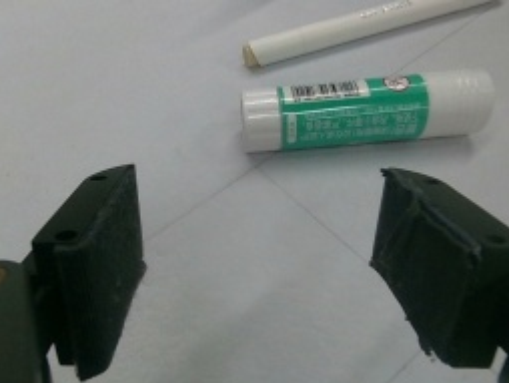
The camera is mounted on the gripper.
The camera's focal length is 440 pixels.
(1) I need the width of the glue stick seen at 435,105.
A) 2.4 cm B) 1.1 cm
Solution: A) 2.4 cm
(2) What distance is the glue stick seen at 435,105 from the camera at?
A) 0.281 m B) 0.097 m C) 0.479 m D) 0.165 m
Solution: D) 0.165 m
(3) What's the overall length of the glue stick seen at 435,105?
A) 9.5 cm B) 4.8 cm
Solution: A) 9.5 cm
